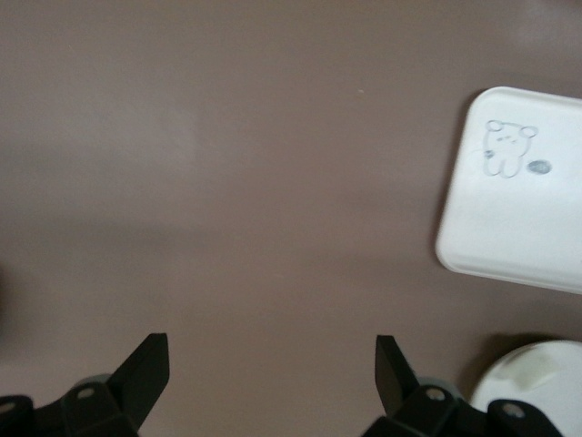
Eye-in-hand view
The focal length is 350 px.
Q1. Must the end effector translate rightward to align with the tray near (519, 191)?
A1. Yes

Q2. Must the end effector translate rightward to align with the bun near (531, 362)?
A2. Yes

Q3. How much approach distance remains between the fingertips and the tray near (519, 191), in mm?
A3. 267 mm

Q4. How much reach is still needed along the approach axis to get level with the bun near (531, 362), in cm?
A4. 27.0 cm

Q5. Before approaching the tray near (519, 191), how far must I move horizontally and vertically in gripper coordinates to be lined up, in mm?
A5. 283 mm right, 76 mm up

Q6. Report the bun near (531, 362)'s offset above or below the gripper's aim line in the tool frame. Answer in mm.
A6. 141 mm down

